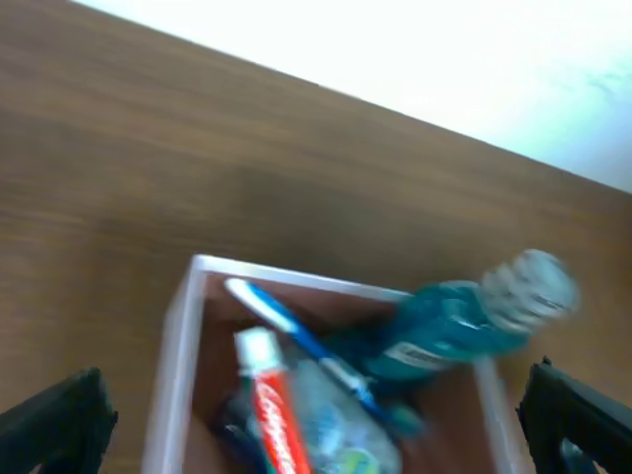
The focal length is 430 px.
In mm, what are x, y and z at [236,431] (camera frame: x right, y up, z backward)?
(-47, -114, -249)

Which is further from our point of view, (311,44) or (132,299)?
(311,44)

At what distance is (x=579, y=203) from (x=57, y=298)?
67.6cm

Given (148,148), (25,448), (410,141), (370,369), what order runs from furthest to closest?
(410,141) > (148,148) > (370,369) > (25,448)

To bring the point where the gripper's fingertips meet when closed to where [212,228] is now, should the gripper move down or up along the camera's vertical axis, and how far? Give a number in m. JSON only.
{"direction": "up", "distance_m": 0.041}

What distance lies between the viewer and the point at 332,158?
444 mm

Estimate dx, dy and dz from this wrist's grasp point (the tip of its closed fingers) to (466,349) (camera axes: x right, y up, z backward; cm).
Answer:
(8.2, -2.7, -13.6)

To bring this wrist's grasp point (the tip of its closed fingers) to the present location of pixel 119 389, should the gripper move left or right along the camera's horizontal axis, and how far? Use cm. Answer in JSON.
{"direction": "left", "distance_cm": 11.9}

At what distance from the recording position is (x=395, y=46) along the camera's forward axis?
0.456m

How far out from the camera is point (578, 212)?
620mm

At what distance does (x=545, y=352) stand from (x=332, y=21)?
403 millimetres

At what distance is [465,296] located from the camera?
223 mm

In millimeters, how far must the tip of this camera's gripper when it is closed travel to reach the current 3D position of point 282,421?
121

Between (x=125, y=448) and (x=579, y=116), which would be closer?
(x=125, y=448)

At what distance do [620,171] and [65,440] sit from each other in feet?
2.648

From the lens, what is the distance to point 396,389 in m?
0.312

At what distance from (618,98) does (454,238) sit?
302 millimetres

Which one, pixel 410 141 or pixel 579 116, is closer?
pixel 410 141

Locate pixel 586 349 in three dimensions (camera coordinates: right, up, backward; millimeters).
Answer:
(302, -126, -469)

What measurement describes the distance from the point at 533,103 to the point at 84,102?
50.4cm

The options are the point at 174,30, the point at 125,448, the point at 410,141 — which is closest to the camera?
the point at 125,448

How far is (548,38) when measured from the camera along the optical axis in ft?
1.496

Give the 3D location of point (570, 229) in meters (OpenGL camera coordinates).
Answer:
(0.353, 0.010, -0.584)

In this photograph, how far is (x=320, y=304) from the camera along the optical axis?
10.64 inches

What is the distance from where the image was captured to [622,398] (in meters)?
0.455

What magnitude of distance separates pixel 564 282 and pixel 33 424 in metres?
0.209

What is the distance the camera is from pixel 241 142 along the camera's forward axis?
15.77 inches
